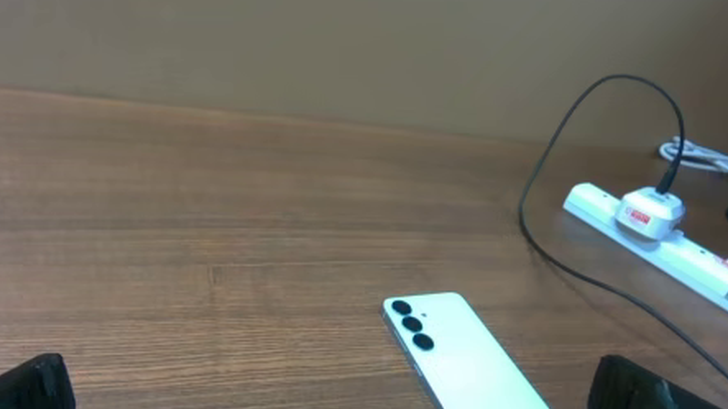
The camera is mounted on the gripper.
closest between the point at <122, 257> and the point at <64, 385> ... point at <64, 385>
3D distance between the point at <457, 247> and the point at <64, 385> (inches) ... 16
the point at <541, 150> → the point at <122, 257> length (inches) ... 23
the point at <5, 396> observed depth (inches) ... 3
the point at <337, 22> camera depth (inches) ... 23
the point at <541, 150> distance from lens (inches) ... 30
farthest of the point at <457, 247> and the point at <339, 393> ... point at <457, 247>
